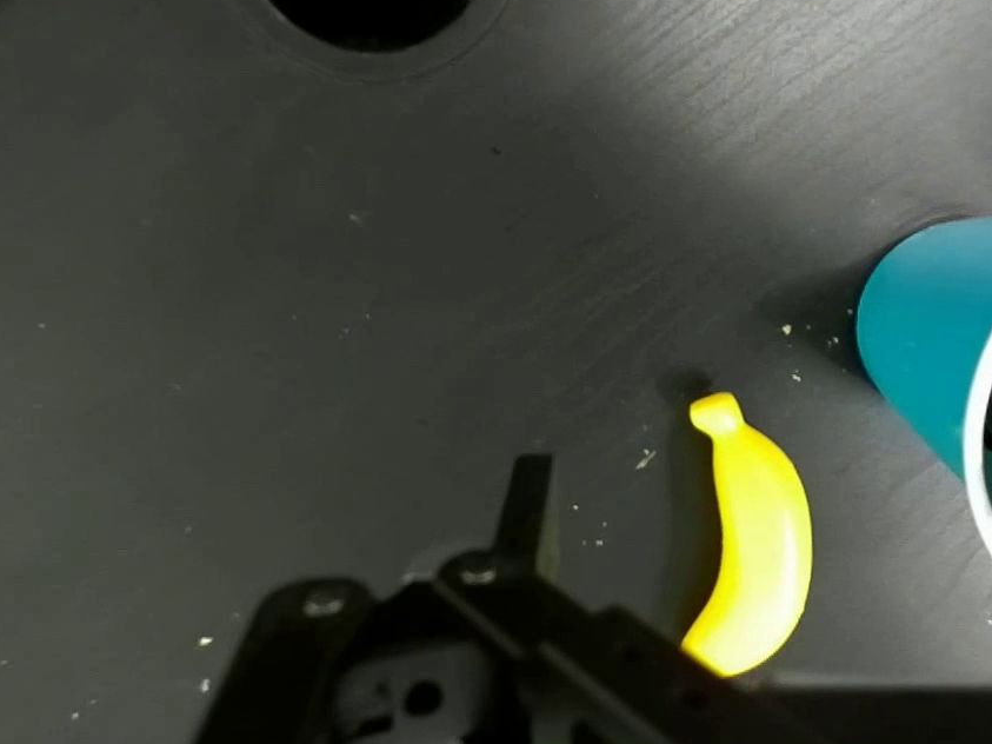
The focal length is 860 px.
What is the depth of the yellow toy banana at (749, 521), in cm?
29.6
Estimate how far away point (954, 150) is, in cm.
27.0
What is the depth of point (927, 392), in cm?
20.9
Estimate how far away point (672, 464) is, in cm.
29.2
